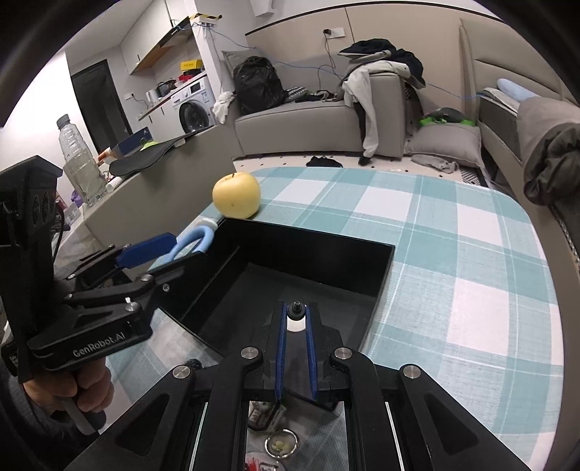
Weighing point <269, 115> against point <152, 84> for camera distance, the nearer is point <269, 115>.
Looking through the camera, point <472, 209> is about 25 cm away.
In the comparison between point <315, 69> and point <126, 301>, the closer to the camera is point <126, 301>.
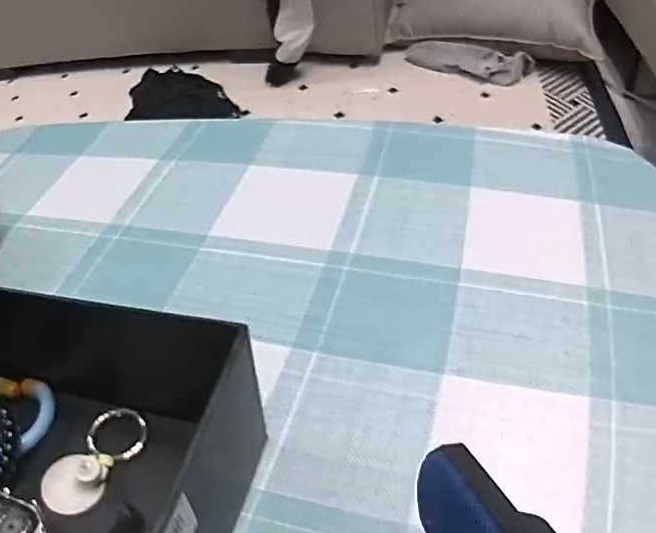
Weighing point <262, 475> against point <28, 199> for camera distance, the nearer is point <262, 475>.
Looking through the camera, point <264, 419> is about 24 cm away.
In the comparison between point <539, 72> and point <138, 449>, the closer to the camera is point <138, 449>.
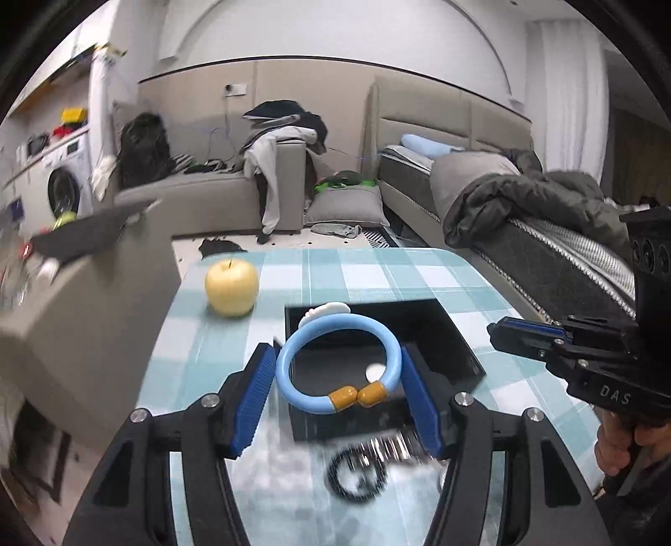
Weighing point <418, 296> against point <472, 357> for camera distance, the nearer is point <472, 357>.
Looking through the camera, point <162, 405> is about 21 cm away.
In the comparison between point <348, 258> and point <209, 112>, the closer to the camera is point <348, 258>.
